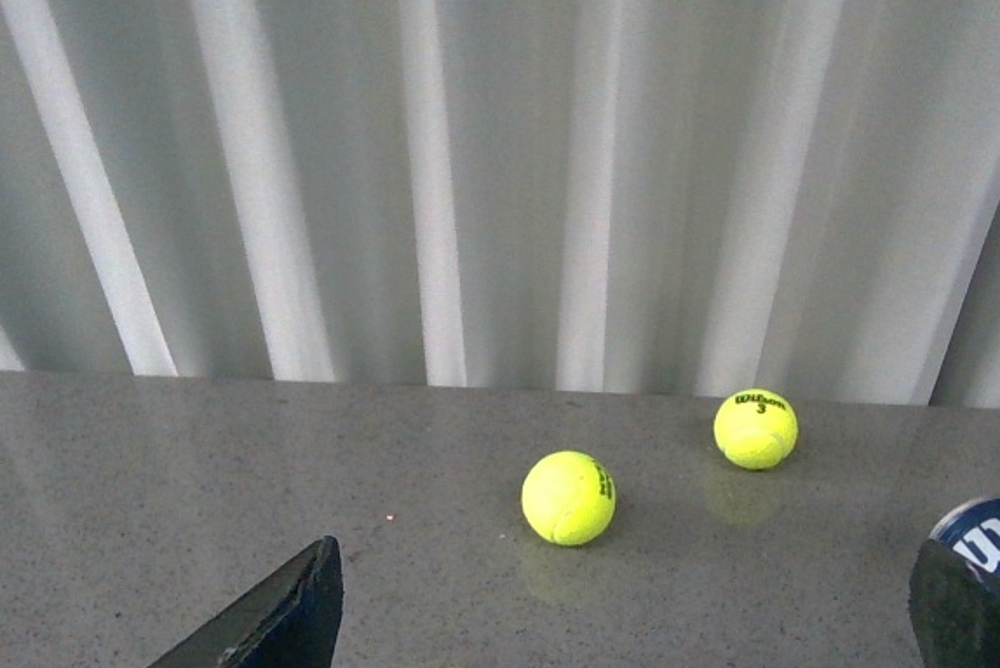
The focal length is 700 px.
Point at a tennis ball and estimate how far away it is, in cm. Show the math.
Position in the image: (567, 489)
Edge pixels: (535, 464), (602, 531)
Size in the image = √((602 − 535)² + (531 − 464)²) = 95 px
Actual size ≈ 6.6 cm
Depth = focal length × actual size / size in the image = 700 × 6.6 / 95 = 48.6 cm
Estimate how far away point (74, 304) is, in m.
0.679
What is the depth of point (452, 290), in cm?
63.9
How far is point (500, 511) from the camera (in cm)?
53.6
